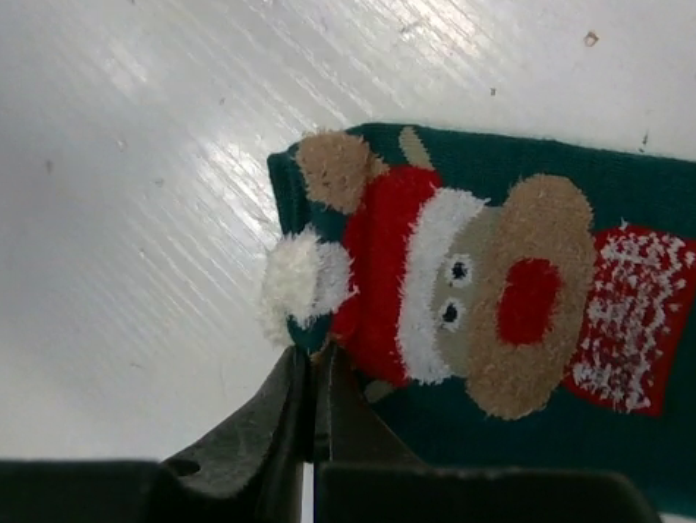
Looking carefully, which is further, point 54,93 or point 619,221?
point 54,93

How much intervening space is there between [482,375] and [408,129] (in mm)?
59

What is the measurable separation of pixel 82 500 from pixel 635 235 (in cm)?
12.0

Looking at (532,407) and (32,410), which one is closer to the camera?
(532,407)

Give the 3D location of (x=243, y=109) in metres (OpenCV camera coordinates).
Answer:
(-0.026, -0.038, 0.146)

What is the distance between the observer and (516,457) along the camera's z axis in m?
0.135

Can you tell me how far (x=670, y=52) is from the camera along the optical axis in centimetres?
12.8

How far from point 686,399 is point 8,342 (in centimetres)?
18.4

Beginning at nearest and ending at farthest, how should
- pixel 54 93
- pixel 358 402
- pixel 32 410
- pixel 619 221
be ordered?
pixel 358 402 < pixel 619 221 < pixel 54 93 < pixel 32 410

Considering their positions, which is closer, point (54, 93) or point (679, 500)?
point (679, 500)

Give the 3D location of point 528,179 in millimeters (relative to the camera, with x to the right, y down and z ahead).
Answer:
(39, -18, 126)

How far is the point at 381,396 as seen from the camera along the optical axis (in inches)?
5.46

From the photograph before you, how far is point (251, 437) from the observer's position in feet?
0.281

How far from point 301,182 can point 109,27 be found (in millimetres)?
68

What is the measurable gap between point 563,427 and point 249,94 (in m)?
0.110

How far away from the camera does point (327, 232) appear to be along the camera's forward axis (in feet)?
0.437

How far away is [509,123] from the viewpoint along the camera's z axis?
0.136 metres

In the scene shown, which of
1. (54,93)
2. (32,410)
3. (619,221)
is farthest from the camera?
(32,410)

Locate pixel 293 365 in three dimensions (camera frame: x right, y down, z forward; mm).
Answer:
(-12, 23, 125)

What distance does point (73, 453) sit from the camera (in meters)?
0.175

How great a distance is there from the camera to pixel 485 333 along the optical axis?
132 mm

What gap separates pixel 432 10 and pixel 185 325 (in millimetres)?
103

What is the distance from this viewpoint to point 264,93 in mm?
145
